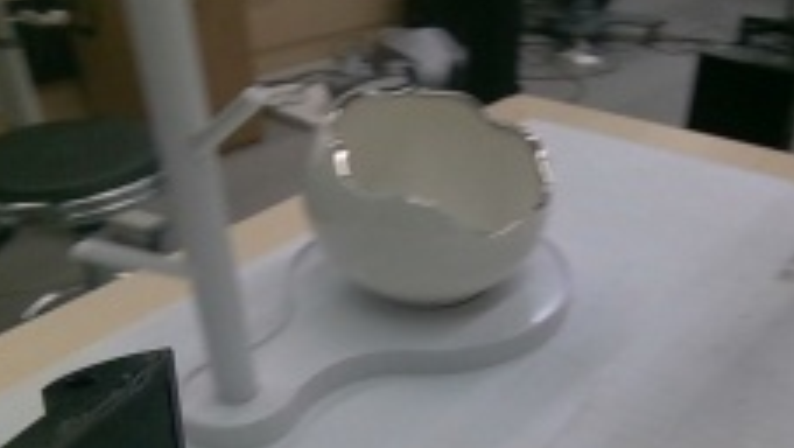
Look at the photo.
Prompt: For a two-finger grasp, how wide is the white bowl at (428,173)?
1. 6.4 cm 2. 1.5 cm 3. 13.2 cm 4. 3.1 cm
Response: 3. 13.2 cm

